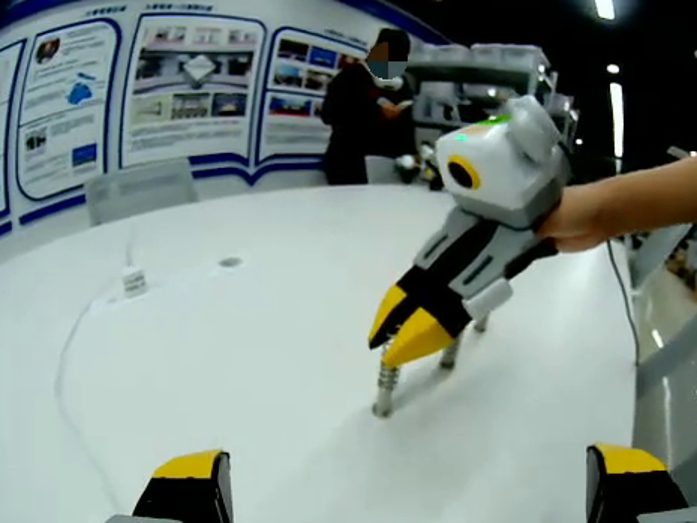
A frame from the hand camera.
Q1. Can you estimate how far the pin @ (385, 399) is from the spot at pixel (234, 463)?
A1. About 12.9 centimeters.

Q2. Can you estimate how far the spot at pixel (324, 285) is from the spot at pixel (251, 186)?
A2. About 205.3 centimeters.

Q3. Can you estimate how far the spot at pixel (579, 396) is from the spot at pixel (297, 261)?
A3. About 46.0 centimeters.

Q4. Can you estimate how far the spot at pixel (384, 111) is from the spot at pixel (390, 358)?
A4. About 154.2 centimeters.

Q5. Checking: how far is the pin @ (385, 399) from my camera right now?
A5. About 23.2 centimeters.

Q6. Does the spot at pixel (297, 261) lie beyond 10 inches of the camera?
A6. Yep.

